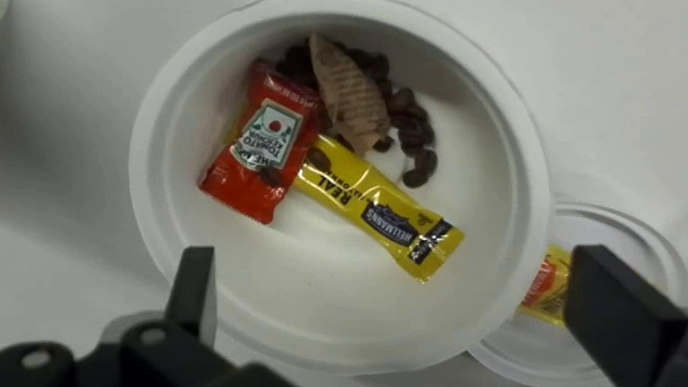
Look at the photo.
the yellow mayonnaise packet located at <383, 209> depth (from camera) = 26.2 cm.
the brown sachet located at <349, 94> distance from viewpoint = 24.1 cm.
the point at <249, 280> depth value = 27.2 cm.
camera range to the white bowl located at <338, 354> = 25.7 cm.
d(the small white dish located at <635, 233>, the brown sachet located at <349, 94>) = 12.2 cm.
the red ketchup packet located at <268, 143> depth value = 25.6 cm.
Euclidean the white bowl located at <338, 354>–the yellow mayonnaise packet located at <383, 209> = 5.9 cm.
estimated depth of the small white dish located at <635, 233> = 26.6 cm.
